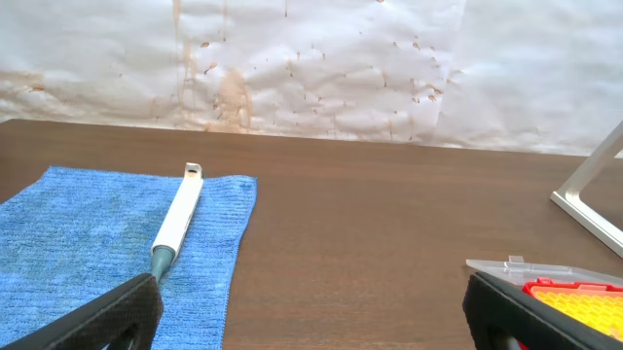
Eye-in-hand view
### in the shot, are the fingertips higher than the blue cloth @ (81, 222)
no

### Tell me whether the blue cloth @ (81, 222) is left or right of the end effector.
left

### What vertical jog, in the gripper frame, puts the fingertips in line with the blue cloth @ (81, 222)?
13.3 centimeters down

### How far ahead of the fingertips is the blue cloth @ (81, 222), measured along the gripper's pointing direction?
about 20.9 centimeters

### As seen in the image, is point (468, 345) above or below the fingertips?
below

